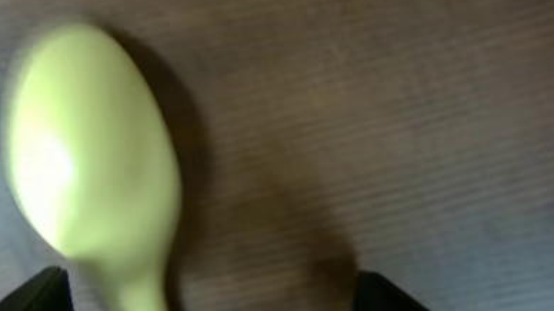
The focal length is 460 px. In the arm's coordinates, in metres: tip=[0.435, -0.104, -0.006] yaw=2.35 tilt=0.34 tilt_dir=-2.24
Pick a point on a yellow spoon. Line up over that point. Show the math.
Yellow spoon: at (90, 151)
Going straight down, the gripper lands at: (211, 278)
Error right in the image ≈ -0.024 m
Error up in the image ≈ 0.029 m
Image right, in the arm's axes = (cos(yaw), sin(yaw)) = (cos(2.35), sin(2.35)) = (-0.703, 0.711)
Image up, in the arm's axes = (-sin(yaw), cos(yaw)) = (-0.711, -0.703)
Move = error right * image right + error up * image up = -0.024 * (-0.703, 0.711) + 0.029 * (-0.711, -0.703) = (-0.004, -0.037) m
New position = tip + move = (0.435, -0.104) + (-0.004, -0.037) = (0.431, -0.141) m
Length of the move = sqrt((-0.004)^2 + (-0.037)^2) = 0.037 m
Already lined up (within 0.02 m)? 0.037 >= 0.02, so no
